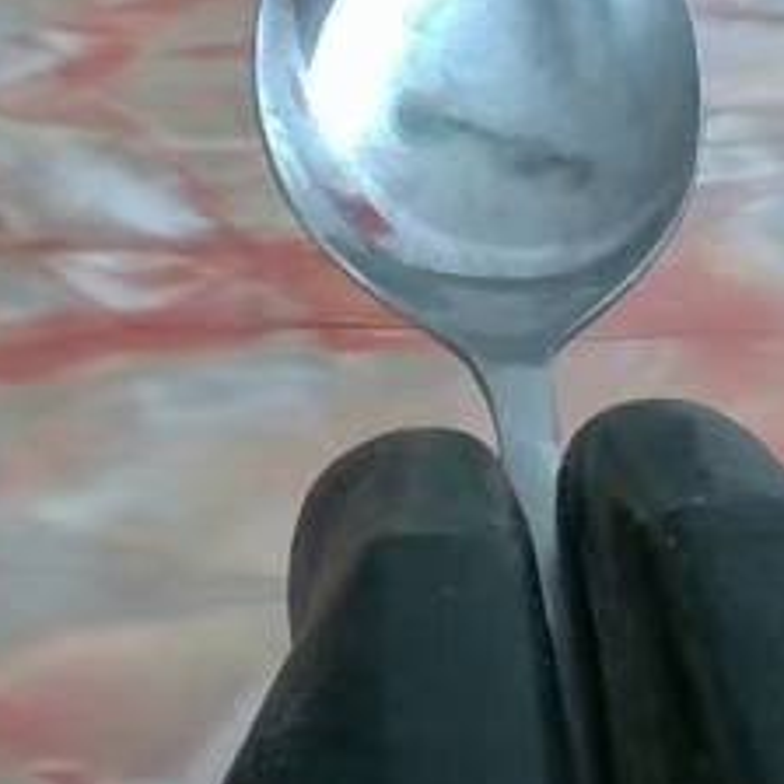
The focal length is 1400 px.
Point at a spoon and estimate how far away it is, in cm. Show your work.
Position in the image: (477, 43)
Opposite edges: (362, 285), (698, 70)
Apparent size = √((698 - 362)² + (285 - 70)²) = 399 px
Actual size ≈ 3.4 cm
Depth = focal length × actual size / apparent size = 1400 × 3.4 / 399 = 11.9 cm
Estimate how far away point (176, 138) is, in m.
0.40
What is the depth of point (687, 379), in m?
0.28
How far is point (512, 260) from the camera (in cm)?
11.7
